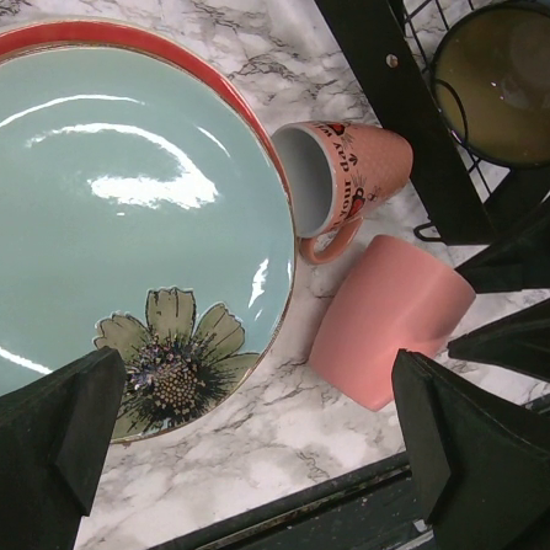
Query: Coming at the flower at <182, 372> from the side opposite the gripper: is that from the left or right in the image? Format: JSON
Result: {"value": "left"}
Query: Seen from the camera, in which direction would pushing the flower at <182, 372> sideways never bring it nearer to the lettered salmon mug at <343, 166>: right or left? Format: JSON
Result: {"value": "left"}
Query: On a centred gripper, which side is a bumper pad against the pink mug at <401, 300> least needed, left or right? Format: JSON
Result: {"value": "left"}
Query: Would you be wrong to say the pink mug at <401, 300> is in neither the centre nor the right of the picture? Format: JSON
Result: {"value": "yes"}
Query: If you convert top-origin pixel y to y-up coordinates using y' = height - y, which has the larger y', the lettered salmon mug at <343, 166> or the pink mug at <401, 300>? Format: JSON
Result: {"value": "the lettered salmon mug"}
